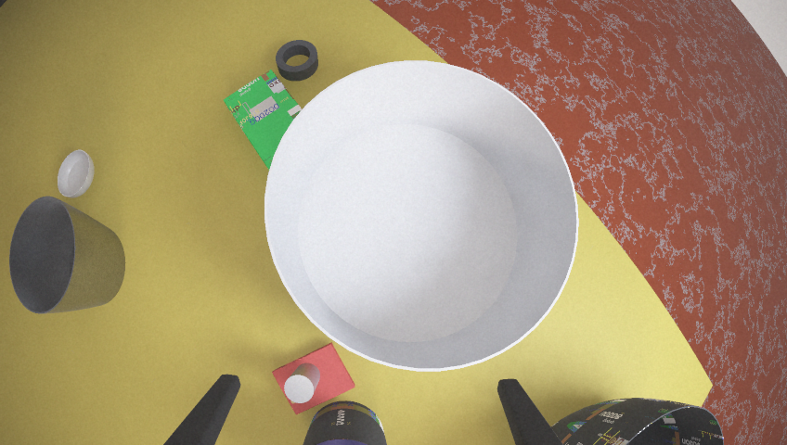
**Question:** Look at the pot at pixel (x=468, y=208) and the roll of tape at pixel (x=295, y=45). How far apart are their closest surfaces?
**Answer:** Approx. 93 mm

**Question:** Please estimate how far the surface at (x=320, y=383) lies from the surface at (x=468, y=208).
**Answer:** Approx. 231 mm

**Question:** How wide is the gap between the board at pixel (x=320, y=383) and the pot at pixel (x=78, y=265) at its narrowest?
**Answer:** Approx. 196 mm

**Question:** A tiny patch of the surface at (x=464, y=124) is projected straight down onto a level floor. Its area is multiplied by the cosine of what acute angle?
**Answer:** Approx. 85°

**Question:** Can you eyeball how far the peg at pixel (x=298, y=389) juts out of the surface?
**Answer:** Approx. 55 mm

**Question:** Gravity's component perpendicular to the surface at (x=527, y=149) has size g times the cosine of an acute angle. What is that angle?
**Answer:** Approx. 87°

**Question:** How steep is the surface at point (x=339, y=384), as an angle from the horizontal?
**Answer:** Approx. 0°

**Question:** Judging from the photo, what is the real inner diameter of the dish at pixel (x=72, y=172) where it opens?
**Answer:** Approx. 58 mm

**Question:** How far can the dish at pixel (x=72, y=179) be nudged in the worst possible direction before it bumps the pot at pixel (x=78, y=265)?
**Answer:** Approx. 38 mm

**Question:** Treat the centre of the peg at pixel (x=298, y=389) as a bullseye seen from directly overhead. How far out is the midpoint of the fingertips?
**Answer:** Approx. 63 mm

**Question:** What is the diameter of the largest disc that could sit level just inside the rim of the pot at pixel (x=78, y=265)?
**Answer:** Approx. 110 mm

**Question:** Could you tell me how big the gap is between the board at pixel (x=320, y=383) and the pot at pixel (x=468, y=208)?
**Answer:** Approx. 22 mm

